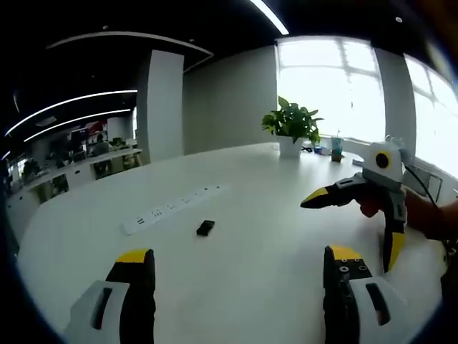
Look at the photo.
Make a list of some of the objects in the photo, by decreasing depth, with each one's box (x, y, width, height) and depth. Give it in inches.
1. blue cup: [331, 137, 12, 18], 30.4 in
2. green potted plant: [262, 97, 61, 60], 29.0 in
3. white power strip: [121, 186, 107, 49], 10.6 in

